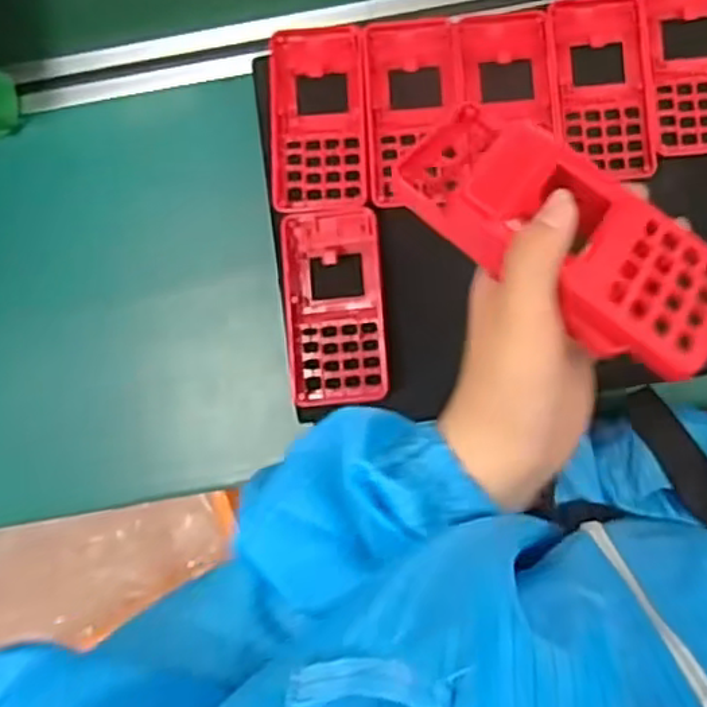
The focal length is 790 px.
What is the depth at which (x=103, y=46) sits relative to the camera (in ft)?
2.080

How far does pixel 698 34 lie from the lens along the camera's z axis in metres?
0.467

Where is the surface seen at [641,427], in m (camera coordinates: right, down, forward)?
(0.168, 0.043, 0.451)

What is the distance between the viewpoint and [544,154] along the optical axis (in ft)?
1.059

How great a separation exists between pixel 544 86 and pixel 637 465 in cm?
24.1

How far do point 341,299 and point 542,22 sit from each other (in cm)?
22.6

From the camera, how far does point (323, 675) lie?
0.231 metres

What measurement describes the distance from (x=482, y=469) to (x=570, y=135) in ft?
0.878

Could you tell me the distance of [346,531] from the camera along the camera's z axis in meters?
0.334

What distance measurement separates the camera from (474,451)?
32.4cm

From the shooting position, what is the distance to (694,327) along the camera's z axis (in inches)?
12.13

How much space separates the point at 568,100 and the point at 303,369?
247mm

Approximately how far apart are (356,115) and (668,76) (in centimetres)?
21.0

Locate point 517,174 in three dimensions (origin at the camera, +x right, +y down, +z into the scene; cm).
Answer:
(6.8, -7.4, 31.5)

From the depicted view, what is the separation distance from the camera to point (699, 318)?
1.019 feet

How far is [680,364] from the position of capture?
30.3 cm

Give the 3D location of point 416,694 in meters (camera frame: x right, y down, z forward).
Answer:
(0.019, 0.087, 0.228)

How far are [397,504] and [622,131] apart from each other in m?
0.302
